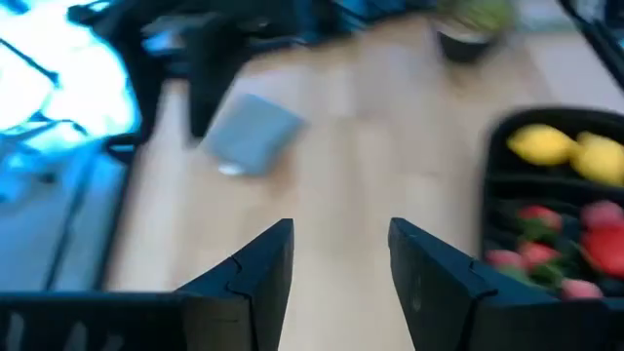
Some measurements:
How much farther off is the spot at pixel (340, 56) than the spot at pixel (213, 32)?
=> 0.341 m
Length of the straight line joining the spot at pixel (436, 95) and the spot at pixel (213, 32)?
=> 0.351 m
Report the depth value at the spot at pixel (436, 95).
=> 0.451 m
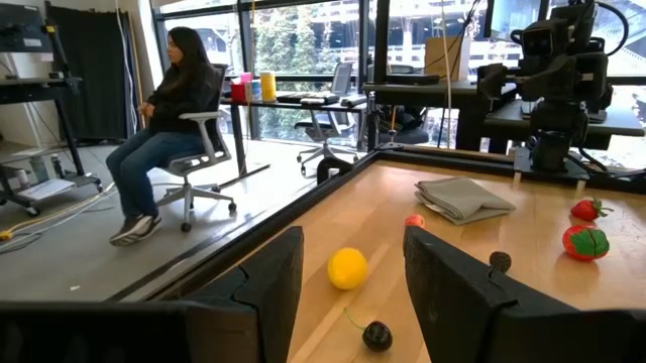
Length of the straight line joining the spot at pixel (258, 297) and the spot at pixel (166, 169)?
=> 2.165 m
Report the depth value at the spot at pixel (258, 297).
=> 0.061 m
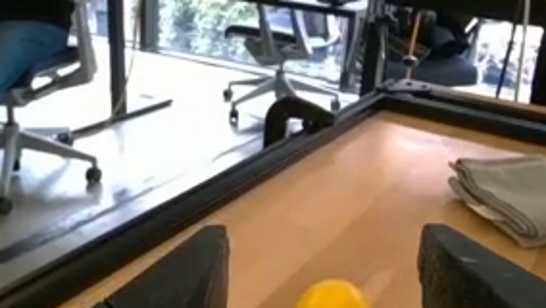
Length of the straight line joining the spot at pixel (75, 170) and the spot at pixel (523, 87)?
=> 1.876 m
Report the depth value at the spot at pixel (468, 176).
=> 0.555 m
